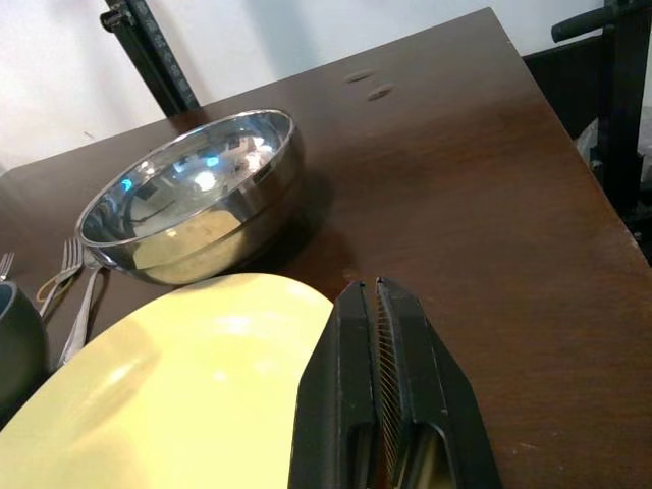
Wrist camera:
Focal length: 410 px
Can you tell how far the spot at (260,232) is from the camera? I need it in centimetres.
Approximately 24.0 centimetres.
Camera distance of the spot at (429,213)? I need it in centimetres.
Depth: 25.1 centimetres.
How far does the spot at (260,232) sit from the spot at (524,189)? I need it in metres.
The distance is about 0.153 metres.
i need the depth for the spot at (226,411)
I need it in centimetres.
I'd estimate 19.2 centimetres.
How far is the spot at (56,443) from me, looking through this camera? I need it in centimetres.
Somewhere near 20.7 centimetres.
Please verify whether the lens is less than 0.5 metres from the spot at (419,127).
Yes.
